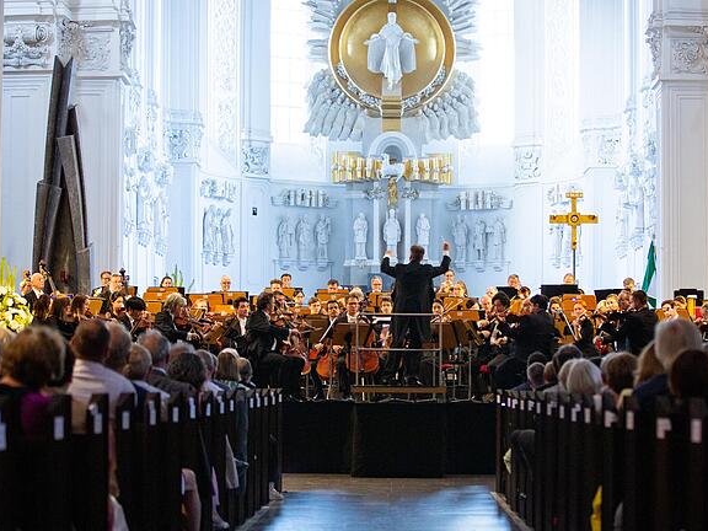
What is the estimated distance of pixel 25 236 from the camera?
2098 cm

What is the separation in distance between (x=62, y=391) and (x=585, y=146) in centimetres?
2600

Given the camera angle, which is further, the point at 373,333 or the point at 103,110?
the point at 103,110

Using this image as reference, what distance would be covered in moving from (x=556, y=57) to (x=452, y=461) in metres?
21.5

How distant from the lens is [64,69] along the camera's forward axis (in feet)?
62.7

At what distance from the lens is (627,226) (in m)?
28.0

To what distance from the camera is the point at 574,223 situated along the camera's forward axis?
88.4 ft

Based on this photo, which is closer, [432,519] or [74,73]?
[432,519]

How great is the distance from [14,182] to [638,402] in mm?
16605

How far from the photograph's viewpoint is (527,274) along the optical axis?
34.6 metres

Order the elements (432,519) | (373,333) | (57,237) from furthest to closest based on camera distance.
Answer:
(57,237) → (373,333) → (432,519)

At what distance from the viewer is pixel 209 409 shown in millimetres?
8283

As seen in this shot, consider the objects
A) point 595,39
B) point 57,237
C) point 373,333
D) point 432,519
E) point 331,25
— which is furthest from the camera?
point 331,25

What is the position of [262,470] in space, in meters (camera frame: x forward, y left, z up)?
(10.98, 0.76, -1.71)

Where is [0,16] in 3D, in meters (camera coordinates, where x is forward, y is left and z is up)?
(16.26, 4.34, 3.06)

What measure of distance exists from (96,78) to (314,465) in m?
10.5

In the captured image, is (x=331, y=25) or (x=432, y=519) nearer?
(x=432, y=519)

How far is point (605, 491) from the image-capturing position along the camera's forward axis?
648cm

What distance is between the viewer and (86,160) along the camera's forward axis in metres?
22.5

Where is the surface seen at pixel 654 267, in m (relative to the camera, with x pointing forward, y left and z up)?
(23.87, -5.49, -0.03)

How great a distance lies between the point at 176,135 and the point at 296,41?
880 cm

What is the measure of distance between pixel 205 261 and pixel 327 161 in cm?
717

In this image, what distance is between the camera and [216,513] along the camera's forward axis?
8893 millimetres
